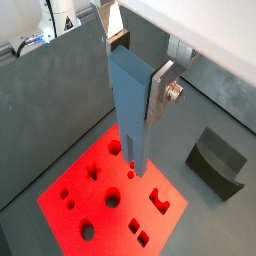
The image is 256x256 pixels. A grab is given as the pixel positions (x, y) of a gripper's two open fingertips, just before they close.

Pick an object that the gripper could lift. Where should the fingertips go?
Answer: [[210, 189], [218, 169]]

